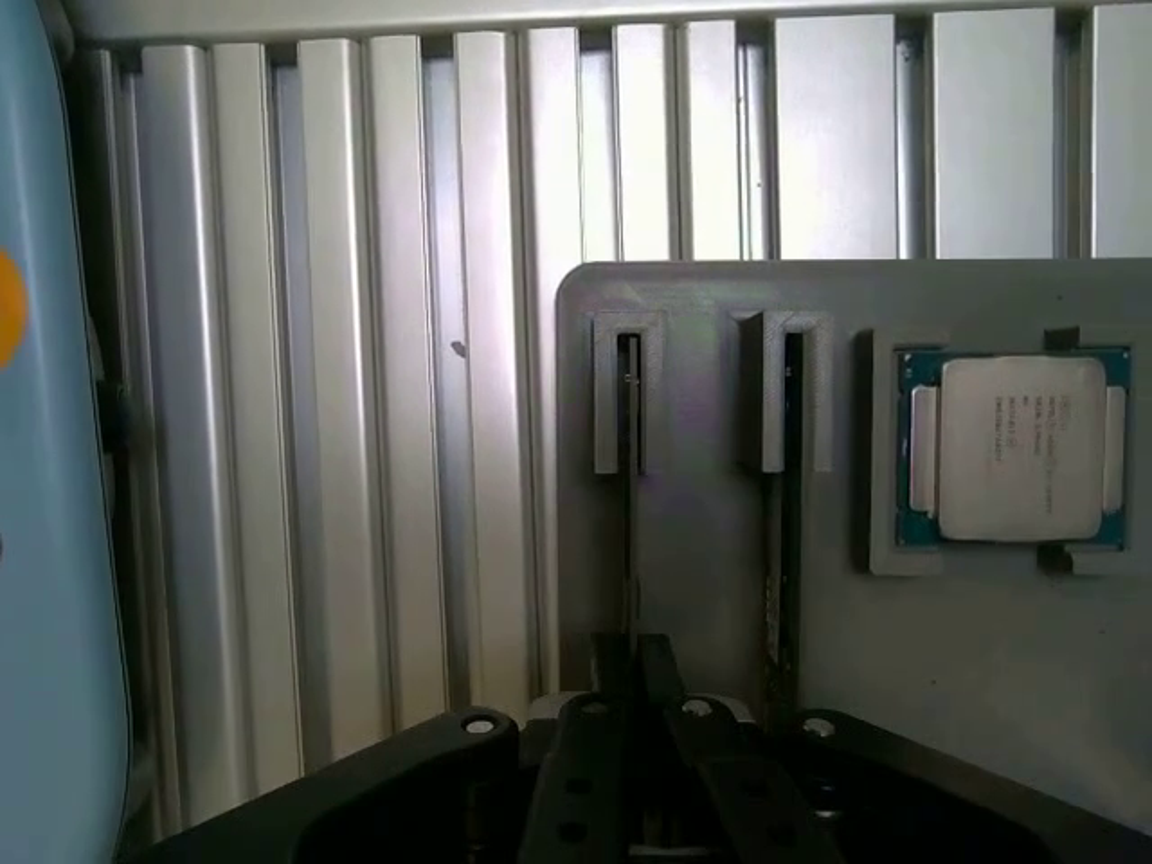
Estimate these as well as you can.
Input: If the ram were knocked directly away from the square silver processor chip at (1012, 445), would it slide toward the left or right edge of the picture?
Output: left
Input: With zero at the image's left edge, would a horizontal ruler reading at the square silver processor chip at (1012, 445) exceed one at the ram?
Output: yes
